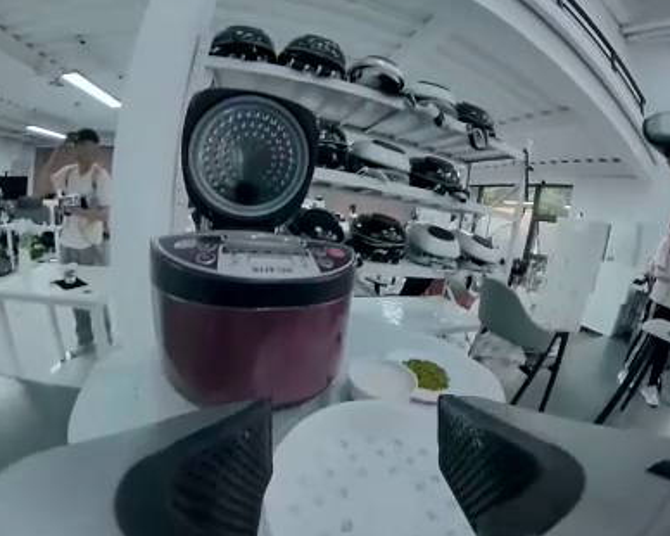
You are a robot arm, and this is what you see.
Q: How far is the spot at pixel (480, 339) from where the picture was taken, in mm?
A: I'd estimate 1313 millimeters.
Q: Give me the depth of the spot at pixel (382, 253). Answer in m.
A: I'd say 1.394 meters.
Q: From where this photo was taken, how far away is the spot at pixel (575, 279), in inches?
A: Its depth is about 127.0 inches.
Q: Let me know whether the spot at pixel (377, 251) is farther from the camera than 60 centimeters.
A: Yep
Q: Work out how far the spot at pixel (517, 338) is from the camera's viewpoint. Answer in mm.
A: Maybe 1070 millimeters.
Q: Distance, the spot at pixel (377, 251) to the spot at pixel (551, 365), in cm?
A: Estimated: 113.6 centimeters.
